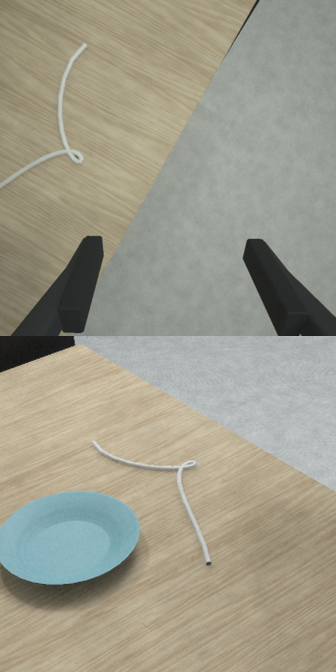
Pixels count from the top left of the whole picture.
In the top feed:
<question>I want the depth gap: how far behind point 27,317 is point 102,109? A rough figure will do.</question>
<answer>about 23 cm</answer>
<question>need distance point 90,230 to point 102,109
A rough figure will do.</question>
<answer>about 16 cm</answer>
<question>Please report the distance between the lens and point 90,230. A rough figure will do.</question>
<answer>about 29 cm</answer>
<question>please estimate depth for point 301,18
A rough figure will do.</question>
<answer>about 126 cm</answer>
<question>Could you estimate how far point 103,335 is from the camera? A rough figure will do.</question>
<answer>about 109 cm</answer>
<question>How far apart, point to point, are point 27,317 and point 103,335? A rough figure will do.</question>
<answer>about 131 cm</answer>
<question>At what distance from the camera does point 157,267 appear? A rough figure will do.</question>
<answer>about 113 cm</answer>
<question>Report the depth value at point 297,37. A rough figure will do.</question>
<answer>about 125 cm</answer>
